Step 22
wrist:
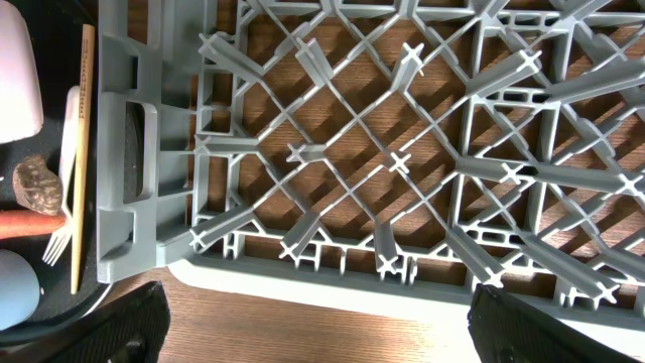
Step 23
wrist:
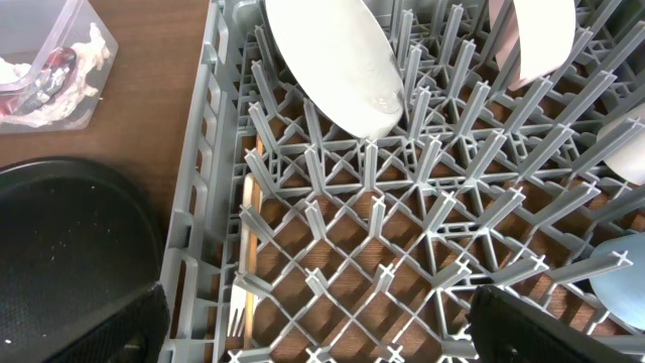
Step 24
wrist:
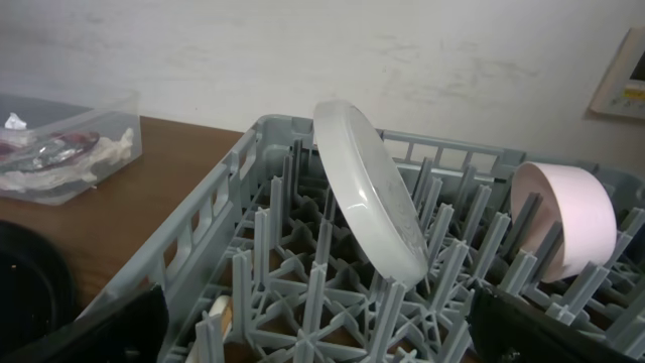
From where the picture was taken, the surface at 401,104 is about 590 mm away.
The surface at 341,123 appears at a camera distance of 242 mm.
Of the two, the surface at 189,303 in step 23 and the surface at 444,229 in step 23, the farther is the surface at 444,229 in step 23.
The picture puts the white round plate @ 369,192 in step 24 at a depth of 224 mm.
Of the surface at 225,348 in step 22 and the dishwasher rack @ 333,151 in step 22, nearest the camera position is the dishwasher rack @ 333,151 in step 22.
